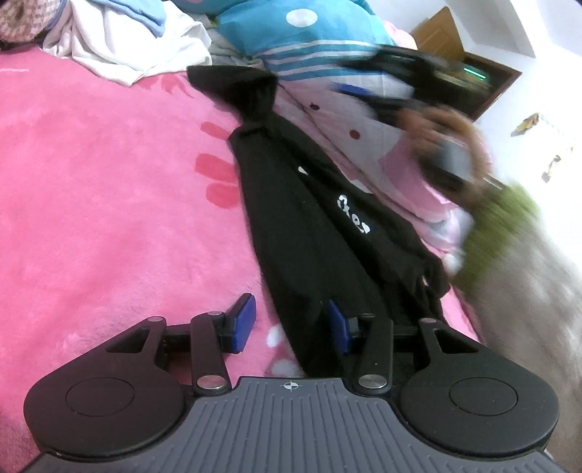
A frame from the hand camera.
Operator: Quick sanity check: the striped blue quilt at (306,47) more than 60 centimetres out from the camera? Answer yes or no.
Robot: No
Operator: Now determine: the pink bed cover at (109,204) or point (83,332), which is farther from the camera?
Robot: The pink bed cover at (109,204)
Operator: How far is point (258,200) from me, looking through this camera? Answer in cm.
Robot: Approximately 21 centimetres
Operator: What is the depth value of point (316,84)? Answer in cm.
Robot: Approximately 42 centimetres
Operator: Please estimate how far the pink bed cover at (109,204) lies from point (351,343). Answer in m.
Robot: Approximately 0.14 metres
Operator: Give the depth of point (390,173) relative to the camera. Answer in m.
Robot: Approximately 0.48 metres
